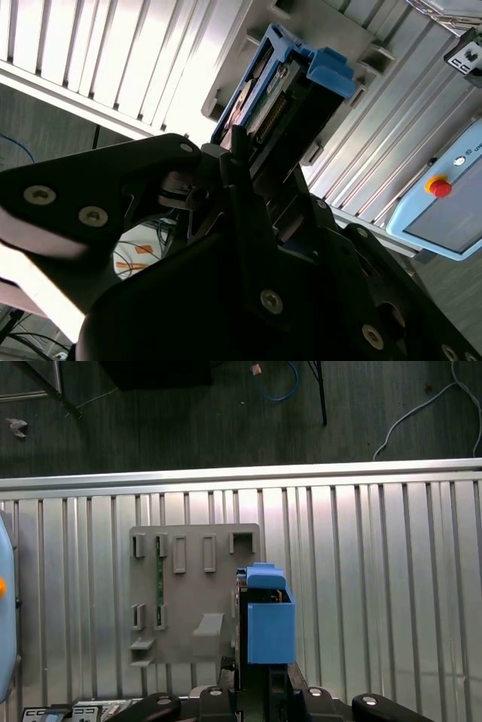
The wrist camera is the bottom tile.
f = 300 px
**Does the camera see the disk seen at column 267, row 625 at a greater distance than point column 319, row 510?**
nope

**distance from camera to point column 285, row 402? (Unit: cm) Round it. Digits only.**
133

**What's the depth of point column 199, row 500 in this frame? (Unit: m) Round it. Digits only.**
0.48

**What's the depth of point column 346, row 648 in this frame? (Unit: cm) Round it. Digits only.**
48

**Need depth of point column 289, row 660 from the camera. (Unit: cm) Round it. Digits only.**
12

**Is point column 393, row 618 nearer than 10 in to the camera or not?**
nope

